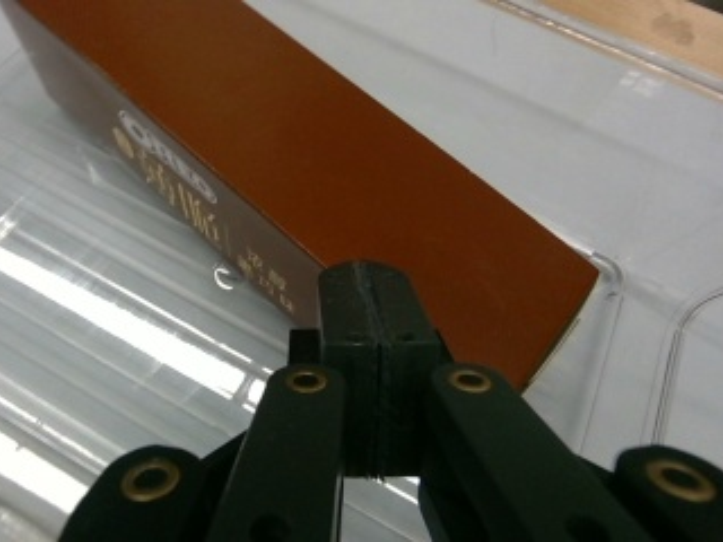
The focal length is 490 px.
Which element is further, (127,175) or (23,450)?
(127,175)

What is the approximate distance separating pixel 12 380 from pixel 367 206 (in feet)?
0.399

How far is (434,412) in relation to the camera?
71mm

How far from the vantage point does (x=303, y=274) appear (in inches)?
4.41

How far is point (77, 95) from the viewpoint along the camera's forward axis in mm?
154

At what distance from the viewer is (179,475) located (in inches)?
2.18

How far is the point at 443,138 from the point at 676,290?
4.20 inches

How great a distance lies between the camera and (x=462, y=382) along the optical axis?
3.00 inches

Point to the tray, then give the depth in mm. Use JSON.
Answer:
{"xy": [10, 339], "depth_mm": 144}

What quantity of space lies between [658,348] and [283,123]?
6.16 inches

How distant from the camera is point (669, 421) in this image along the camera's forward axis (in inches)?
6.89

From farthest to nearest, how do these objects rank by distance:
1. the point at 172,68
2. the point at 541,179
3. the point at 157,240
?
the point at 541,179
the point at 157,240
the point at 172,68

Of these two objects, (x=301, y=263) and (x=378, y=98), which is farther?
(x=378, y=98)

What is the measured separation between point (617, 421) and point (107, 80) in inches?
7.35

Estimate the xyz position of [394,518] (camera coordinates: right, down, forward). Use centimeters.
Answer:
(0.9, 7.3, 14.6)

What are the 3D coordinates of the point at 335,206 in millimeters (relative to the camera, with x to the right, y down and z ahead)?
(-6, -14, 108)

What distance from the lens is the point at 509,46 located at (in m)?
0.240

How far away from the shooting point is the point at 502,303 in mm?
102
